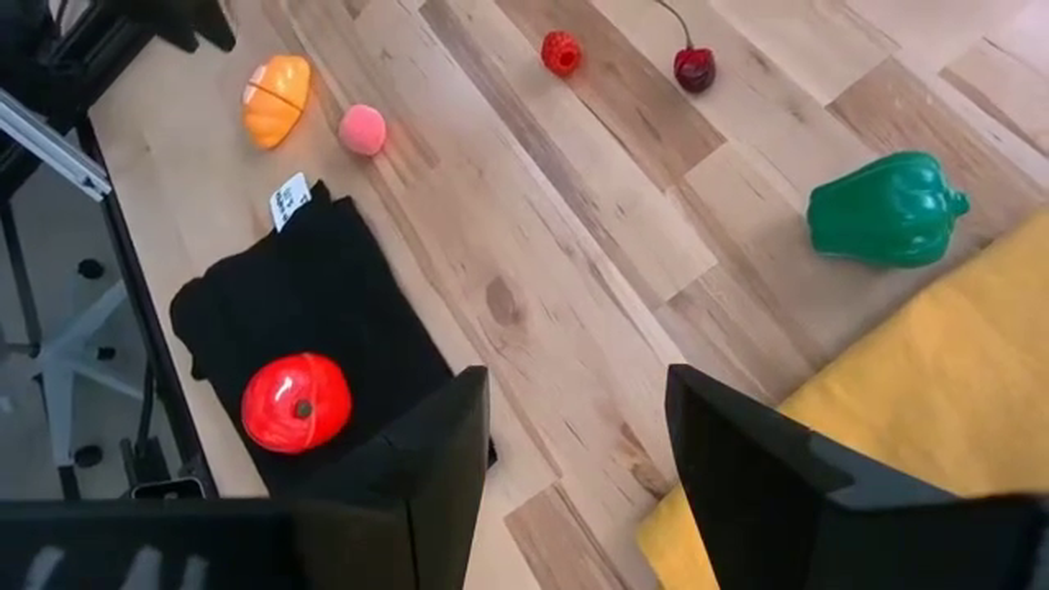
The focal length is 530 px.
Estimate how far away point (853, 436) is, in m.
0.231
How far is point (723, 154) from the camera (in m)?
0.282
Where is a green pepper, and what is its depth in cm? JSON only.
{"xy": [885, 210], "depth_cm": 21.5}
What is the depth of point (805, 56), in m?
0.275
